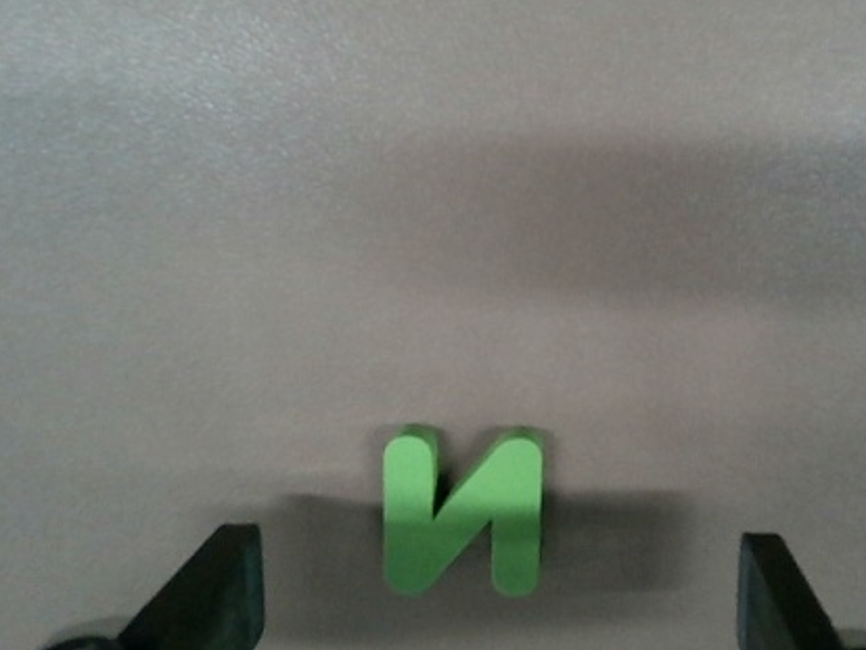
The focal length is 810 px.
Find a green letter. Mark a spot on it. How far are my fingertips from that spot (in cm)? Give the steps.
Where the fingertips would meet: pixel (501, 569), depth ≈ 16.4 cm
Green letter: pixel (500, 490), depth ≈ 15.5 cm
Forward = object depth − fingertip depth = 15.5 − 16.4 = -0.9 cm
Right of the fingertips ≈ 0.0 cm
Down from the fingertips ≈ -1.9 cm
Total distance = √(forward² + right² + down²) = √((-0.9)² + 0.0² + (-1.9)²) = 2.1 cm
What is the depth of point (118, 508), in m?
0.162
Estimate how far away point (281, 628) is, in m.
0.166
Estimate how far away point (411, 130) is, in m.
0.153
